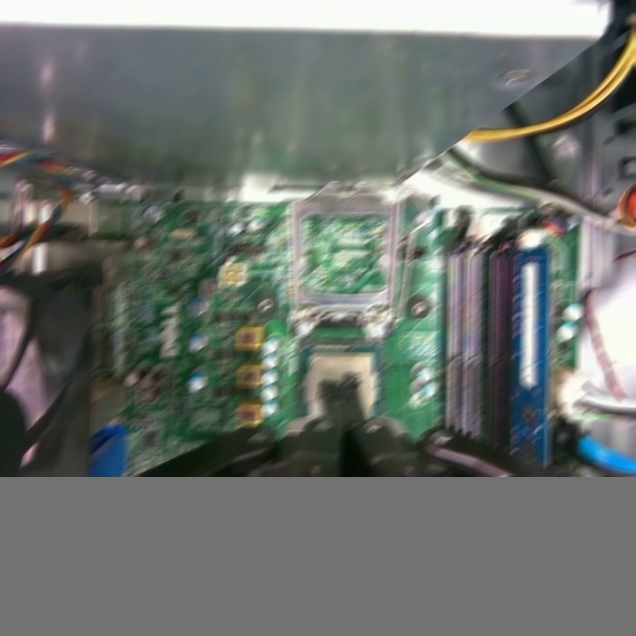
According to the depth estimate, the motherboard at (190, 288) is 19.3 centimeters from the camera.
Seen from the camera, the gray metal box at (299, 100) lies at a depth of 7.8 centimeters.
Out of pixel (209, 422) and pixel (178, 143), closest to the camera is pixel (178, 143).
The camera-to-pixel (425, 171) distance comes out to 20.3 centimeters.
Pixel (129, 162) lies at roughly 14.4 centimeters from the camera.
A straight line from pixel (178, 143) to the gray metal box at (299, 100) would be 5.2 centimeters long.
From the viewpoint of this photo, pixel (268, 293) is 19.3 centimeters away.
